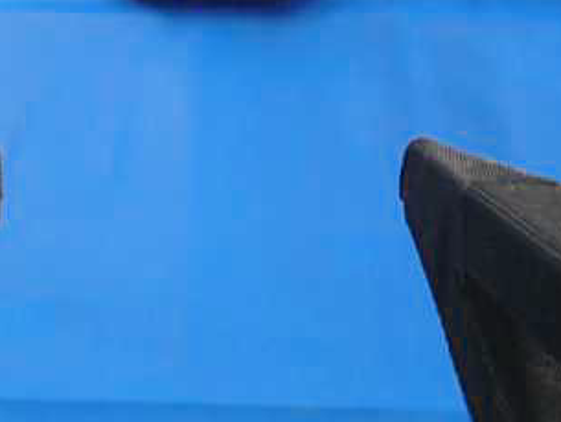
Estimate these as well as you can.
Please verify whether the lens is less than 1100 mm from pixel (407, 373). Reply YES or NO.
YES
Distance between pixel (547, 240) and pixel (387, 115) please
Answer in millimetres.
Best guess: 499 mm.
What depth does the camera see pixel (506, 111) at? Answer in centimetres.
Looks like 62.0 cm.
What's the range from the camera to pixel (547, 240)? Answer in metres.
Depth: 0.117 m.
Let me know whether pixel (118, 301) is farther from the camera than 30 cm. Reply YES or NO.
YES
